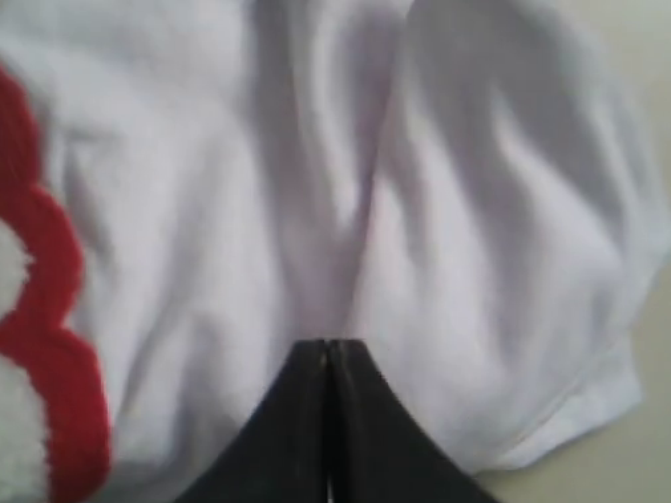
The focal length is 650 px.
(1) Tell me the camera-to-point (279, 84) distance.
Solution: 201 millimetres
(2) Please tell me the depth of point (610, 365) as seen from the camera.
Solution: 214 millimetres
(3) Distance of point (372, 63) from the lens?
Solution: 204 millimetres
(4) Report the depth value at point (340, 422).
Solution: 92 millimetres
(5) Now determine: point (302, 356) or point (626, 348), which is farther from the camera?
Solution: point (626, 348)
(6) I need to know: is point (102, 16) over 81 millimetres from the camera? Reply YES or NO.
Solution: YES
